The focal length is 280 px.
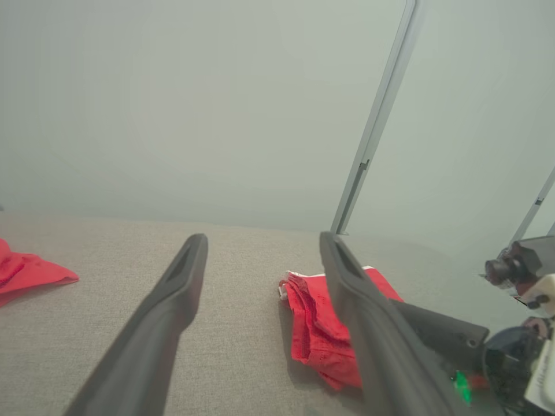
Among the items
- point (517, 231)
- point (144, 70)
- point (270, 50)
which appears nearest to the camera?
point (144, 70)

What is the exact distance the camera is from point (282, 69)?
729 millimetres

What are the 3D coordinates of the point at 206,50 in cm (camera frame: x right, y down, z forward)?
(-16.3, -36.3, 66.0)

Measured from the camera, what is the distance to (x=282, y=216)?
0.904m

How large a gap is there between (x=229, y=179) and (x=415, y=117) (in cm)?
60.5

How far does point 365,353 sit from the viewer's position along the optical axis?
6.6cm

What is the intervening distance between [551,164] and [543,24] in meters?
0.579

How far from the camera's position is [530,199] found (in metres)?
1.237

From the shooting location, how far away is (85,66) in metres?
0.597

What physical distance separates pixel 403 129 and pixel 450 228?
520 mm

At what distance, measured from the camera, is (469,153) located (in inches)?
40.27

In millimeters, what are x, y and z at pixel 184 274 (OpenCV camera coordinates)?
(-27, 19, 81)

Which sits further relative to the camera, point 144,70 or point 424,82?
point 424,82

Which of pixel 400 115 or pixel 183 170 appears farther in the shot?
pixel 400 115

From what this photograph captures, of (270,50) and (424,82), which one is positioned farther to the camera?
(424,82)

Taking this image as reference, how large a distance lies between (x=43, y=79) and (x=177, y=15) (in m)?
0.317

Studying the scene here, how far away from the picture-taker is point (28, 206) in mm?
666

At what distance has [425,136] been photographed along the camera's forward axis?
3.076ft

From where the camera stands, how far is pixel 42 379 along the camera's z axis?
0.192 meters

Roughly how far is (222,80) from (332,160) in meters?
0.388

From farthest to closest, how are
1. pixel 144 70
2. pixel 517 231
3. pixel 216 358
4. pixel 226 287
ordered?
pixel 517 231 > pixel 144 70 > pixel 226 287 > pixel 216 358

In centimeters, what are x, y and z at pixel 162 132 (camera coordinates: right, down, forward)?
(-28.3, -18.7, 69.9)

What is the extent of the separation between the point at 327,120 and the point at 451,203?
0.635 metres
